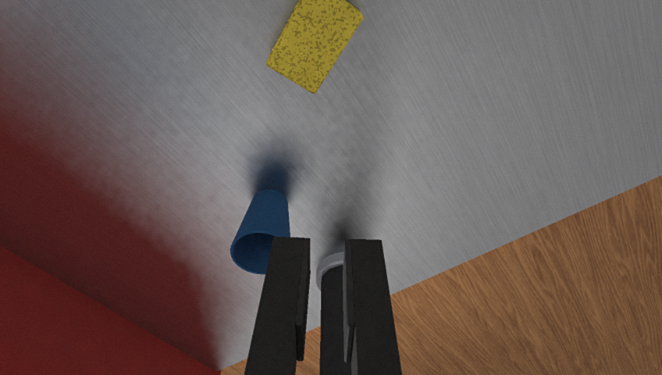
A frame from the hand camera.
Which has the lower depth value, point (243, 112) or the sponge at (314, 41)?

the sponge at (314, 41)

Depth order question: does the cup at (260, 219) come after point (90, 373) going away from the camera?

no

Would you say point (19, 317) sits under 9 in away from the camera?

no

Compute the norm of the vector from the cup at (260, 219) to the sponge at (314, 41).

20.1 cm

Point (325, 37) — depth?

33.7 cm

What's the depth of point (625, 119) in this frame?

43.3 cm

